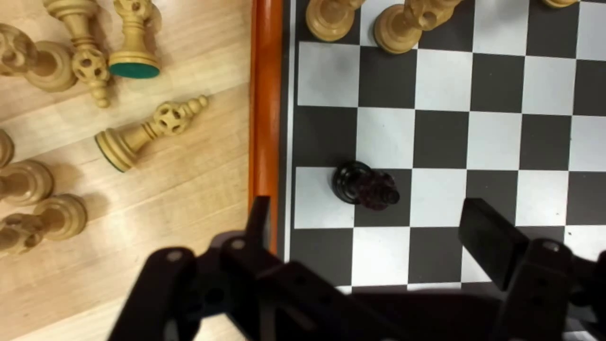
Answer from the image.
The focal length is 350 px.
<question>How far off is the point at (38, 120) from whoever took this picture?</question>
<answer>21.8 centimeters</answer>
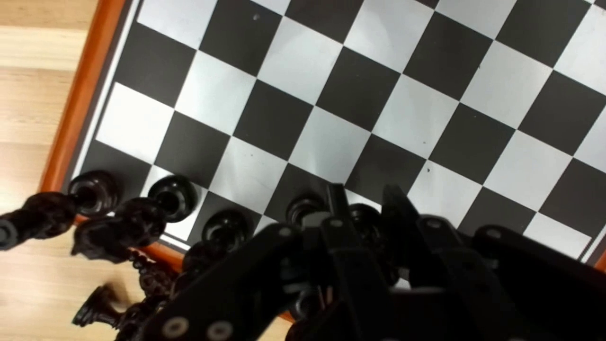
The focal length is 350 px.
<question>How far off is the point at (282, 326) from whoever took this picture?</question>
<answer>25.9 centimeters</answer>
